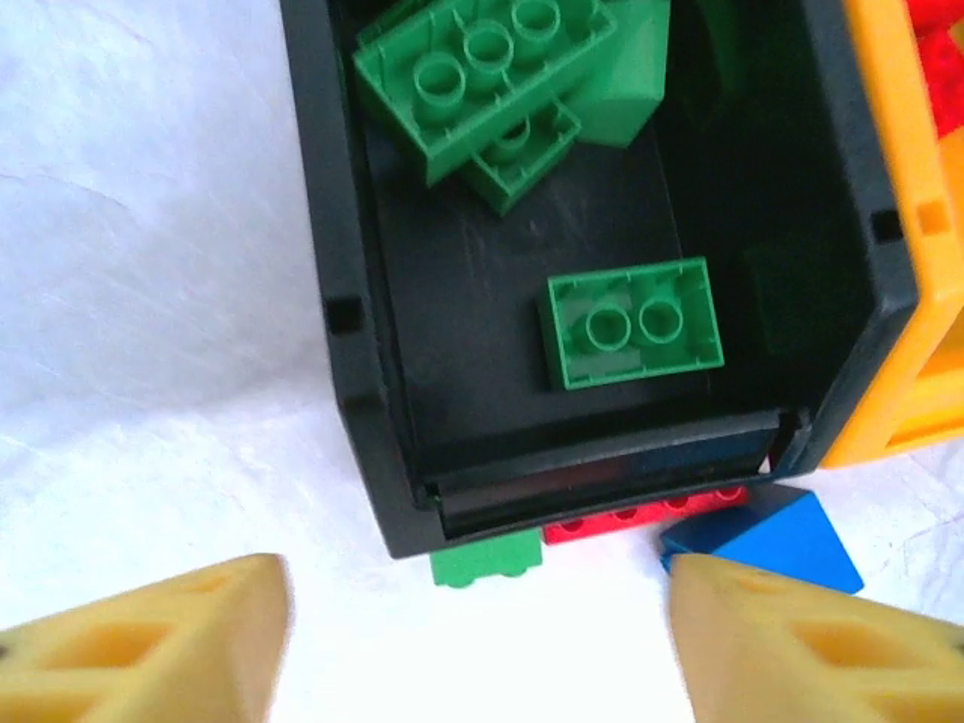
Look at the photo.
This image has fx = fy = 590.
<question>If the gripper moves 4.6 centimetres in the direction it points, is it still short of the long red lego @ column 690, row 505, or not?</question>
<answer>yes</answer>
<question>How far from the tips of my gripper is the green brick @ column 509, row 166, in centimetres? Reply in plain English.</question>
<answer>The gap from the gripper tips to the green brick @ column 509, row 166 is around 12.7 centimetres.</answer>
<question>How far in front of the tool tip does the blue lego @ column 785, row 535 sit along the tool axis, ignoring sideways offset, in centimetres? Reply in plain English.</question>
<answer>Counting only the direction the gripper points, the blue lego @ column 785, row 535 is ahead of the jaw tips by 6.0 centimetres.</answer>
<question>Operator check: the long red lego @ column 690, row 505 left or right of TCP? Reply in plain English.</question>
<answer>Compared with the jaws, the long red lego @ column 690, row 505 is off to the right.</answer>
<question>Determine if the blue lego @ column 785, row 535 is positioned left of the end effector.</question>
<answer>no</answer>
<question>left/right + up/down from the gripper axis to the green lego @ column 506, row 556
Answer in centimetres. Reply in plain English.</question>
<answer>Aligning the claw with the green lego @ column 506, row 556 in the gripper's frame takes 0.9 centimetres right and 5.0 centimetres down.</answer>
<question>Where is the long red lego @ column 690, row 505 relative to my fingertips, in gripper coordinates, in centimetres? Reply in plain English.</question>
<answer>In the tool frame, the offset from the fingertips to the long red lego @ column 690, row 505 is 6.4 centimetres right, 4.2 centimetres down and 7.0 centimetres forward.</answer>
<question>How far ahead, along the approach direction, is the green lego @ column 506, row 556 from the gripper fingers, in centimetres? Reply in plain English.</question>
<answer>In the pointing direction, the distance still to close between the jaws and the green lego @ column 506, row 556 is 5.8 centimetres.</answer>
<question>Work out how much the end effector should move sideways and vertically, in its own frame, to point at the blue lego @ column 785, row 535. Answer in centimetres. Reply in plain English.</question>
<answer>Aligning the claw with the blue lego @ column 785, row 535 in the tool frame takes 8.8 centimetres right and 4.4 centimetres down.</answer>
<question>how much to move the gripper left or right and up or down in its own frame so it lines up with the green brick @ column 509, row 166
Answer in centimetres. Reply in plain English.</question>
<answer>The alignment correction needed for the green brick @ column 509, row 166 in the end effector's frame is 1.0 centimetres right and 4.8 centimetres up.</answer>
